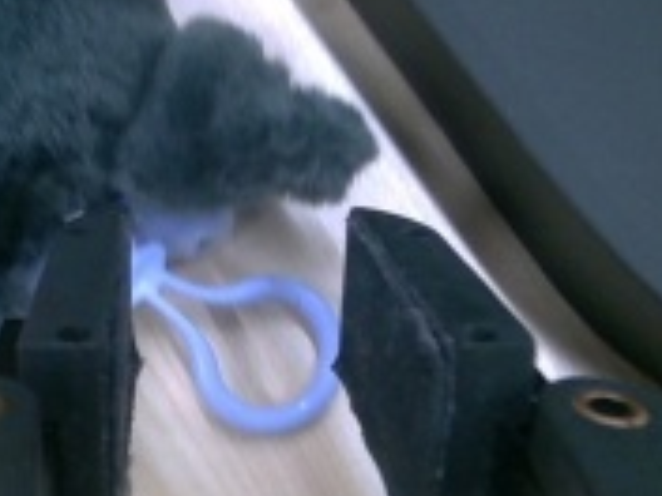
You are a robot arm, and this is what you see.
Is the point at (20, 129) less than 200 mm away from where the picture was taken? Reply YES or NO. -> YES
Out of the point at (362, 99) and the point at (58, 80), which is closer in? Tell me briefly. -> The point at (58, 80).
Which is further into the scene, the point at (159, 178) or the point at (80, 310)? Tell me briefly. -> I'd go with the point at (159, 178).
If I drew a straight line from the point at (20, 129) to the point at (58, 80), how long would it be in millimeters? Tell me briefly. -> My estimate is 10 mm.
